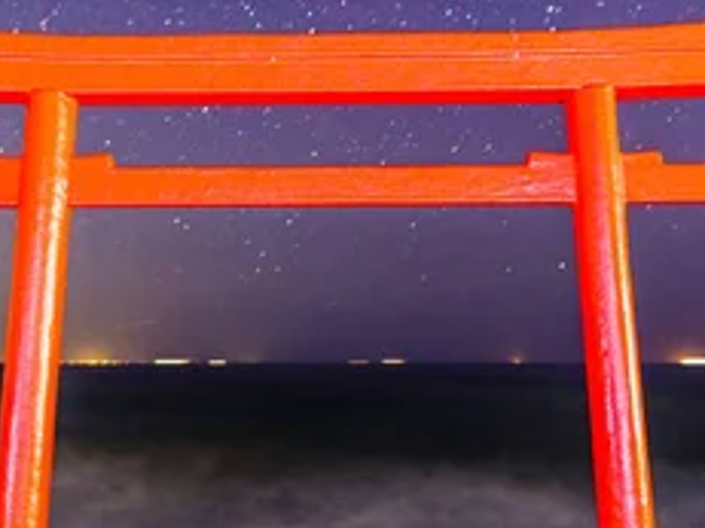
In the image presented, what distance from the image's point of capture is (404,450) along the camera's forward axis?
2506 centimetres

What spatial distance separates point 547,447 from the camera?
25489 mm

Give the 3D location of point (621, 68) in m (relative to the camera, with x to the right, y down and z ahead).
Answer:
(0.97, -0.70, 2.82)

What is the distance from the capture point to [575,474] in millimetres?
20351

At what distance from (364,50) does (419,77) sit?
22 centimetres

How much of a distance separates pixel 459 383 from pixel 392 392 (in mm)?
16403

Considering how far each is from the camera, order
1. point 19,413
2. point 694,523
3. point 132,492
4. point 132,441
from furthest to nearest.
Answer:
point 132,441 > point 132,492 > point 694,523 > point 19,413

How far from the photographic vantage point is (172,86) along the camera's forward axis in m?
2.82

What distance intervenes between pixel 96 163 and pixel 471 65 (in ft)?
4.71

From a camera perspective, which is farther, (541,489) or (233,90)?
(541,489)

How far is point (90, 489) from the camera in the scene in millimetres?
18501

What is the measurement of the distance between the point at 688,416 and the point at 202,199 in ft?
124

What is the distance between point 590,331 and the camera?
2678mm

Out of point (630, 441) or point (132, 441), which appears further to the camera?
point (132, 441)

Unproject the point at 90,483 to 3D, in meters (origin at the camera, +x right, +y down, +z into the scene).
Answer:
(-6.77, 5.67, 19.21)

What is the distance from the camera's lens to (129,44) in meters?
2.80

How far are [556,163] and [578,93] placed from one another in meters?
0.26

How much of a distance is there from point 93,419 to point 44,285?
35630 mm

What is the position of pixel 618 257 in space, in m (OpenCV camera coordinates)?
(0.92, -0.02, 2.69)

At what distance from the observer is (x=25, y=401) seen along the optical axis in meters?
2.53

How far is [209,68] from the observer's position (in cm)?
284

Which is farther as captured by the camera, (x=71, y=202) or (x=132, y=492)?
(x=132, y=492)

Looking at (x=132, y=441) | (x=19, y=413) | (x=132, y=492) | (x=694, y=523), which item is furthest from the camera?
(x=132, y=441)
